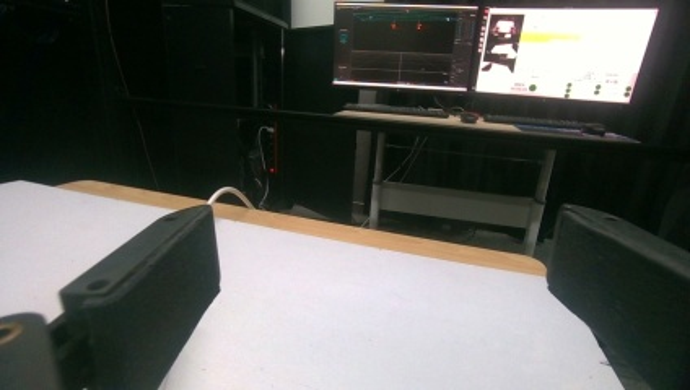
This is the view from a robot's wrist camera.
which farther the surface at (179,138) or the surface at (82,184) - The surface at (179,138)
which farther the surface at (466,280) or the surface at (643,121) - The surface at (643,121)
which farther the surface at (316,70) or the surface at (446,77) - The surface at (316,70)
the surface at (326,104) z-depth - 2.07 metres
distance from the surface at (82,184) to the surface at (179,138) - 1.02 metres
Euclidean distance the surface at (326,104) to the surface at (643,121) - 1.72 metres
